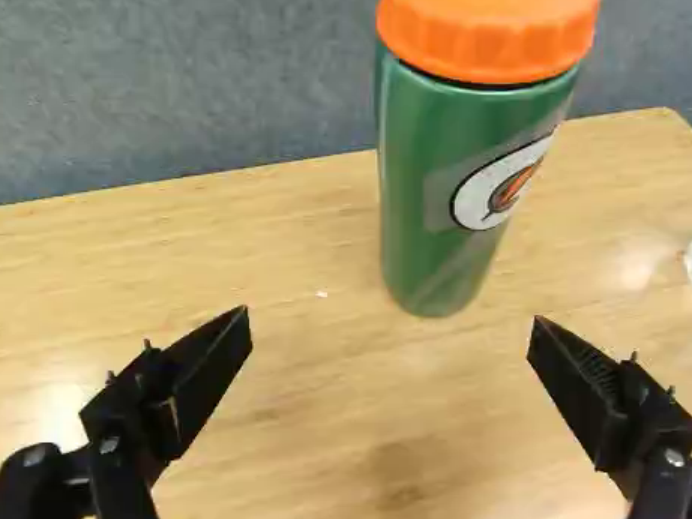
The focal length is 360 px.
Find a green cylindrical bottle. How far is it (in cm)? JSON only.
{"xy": [487, 12], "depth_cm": 9.8}
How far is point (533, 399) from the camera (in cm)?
23.2
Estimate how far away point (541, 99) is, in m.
0.114
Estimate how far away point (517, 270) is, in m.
0.285
